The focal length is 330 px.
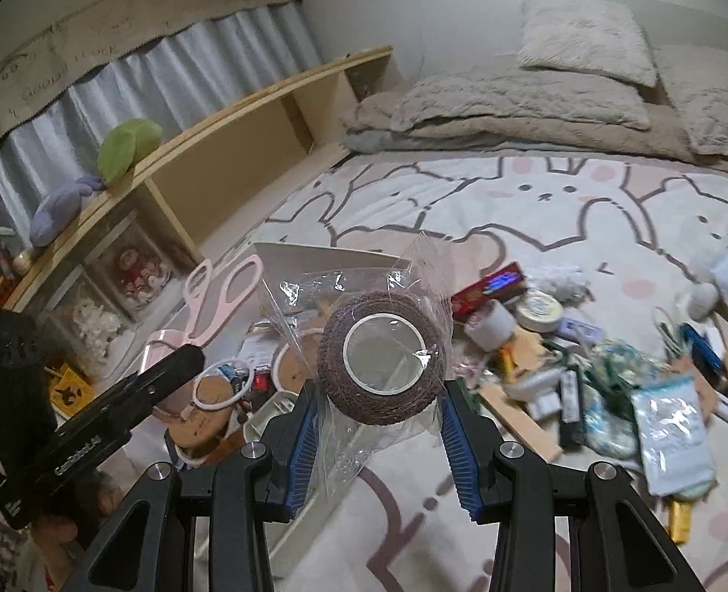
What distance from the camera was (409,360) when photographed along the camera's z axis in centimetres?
10.5

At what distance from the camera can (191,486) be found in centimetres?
6.3

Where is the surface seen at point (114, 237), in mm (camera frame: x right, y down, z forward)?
(-524, -126, 527)

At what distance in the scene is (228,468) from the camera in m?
0.07

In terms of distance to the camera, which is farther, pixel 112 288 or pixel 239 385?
pixel 112 288

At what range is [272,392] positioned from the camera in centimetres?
32.1

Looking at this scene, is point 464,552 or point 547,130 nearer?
point 464,552

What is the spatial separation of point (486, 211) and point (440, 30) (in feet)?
2.93

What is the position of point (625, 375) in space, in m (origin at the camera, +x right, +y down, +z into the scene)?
(0.226, 0.068, 0.208)

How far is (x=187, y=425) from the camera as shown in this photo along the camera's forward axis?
0.30 m

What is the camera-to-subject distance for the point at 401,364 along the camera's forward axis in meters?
0.10

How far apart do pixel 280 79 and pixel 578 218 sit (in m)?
1.12

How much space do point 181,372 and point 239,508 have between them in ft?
0.42

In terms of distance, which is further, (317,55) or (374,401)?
(317,55)

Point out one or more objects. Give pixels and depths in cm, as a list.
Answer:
- bunny-print rug (563, 196): 45.8 cm
- cellophane-wrapped brown tape roll (381, 357): 10.6 cm

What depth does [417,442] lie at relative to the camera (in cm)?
27.7

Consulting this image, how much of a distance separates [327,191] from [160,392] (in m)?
0.70

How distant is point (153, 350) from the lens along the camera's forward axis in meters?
0.17
